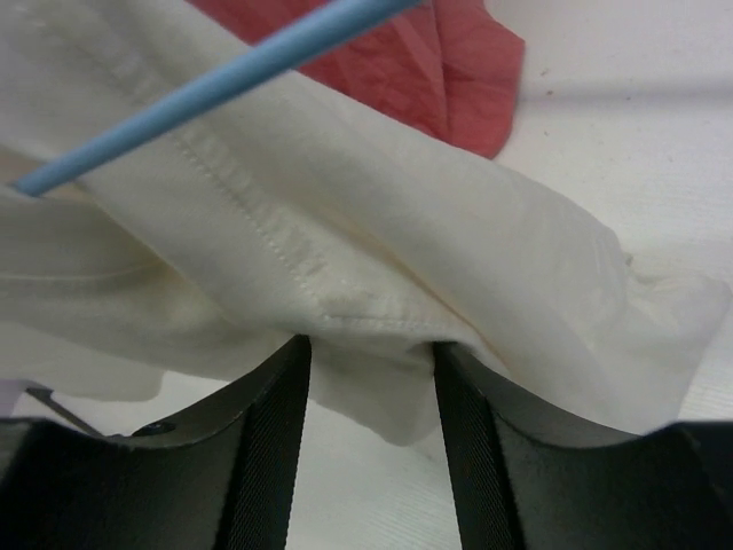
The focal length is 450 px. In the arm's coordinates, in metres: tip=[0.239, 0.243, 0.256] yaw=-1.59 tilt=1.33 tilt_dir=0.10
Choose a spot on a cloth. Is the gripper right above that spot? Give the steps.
Cloth: pixel (296, 212)
Going straight down, the gripper lands at: (371, 336)
Error right in the image ≈ 0.000 m
Error up in the image ≈ 0.023 m
Image right, in the arm's axes = (cos(yaw), sin(yaw)) = (cos(-1.59), sin(-1.59)) = (-0.019, -1.000)
Image up, in the arm's axes = (-sin(yaw), cos(yaw)) = (1.000, -0.019)
Move = error right × image right + error up × image up = 0.000 × (-0.019, -1.000) + 0.023 × (1.000, -0.019) = (0.023, 0.000) m
Goal = tip + move = (0.239, 0.243) + (0.023, 0.000) = (0.262, 0.243) m
Distance to move = √(0.023² + 0.000²) = 0.023 m
Lined up (within 0.02 m)? 0.023 ≥ 0.02, so no
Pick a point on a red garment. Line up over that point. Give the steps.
Red garment: pixel (439, 69)
Going straight down, the gripper lands at: (371, 336)
Error right in the image ≈ -0.016 m (measured parallel to the ground, though from here the point appears right of the landing spot)
Error up in the image ≈ 0.304 m
Image right, in the arm's axes = (cos(yaw), sin(yaw)) = (cos(-1.59), sin(-1.59)) = (-0.019, -1.000)
Image up, in the arm's axes = (-sin(yaw), cos(yaw)) = (1.000, -0.019)
Move = error right × image right + error up × image up = -0.016 × (-0.019, -1.000) + 0.304 × (1.000, -0.019) = (0.304, 0.010) m
Goal = tip + move = (0.239, 0.243) + (0.304, 0.010) = (0.543, 0.253) m
Distance to move = √(0.304² + 0.010²) = 0.304 m
Lined up to begin with (within 0.02 m)? 0.304 ≥ 0.02, so no
